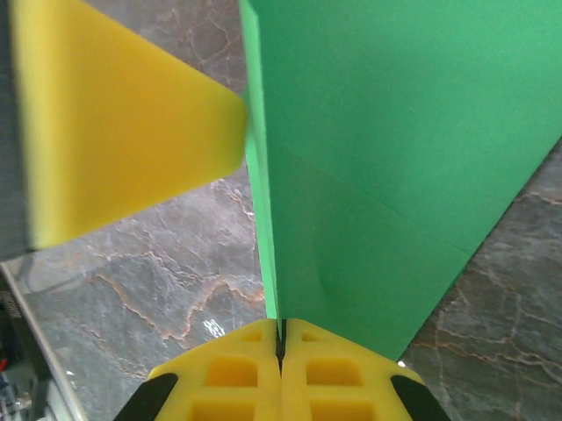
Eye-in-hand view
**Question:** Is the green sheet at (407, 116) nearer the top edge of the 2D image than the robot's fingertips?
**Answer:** Yes.

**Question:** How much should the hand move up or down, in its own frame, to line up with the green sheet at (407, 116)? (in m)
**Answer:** Move 0.055 m up.

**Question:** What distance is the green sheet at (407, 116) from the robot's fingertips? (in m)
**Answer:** The green sheet at (407, 116) is 0.067 m away.

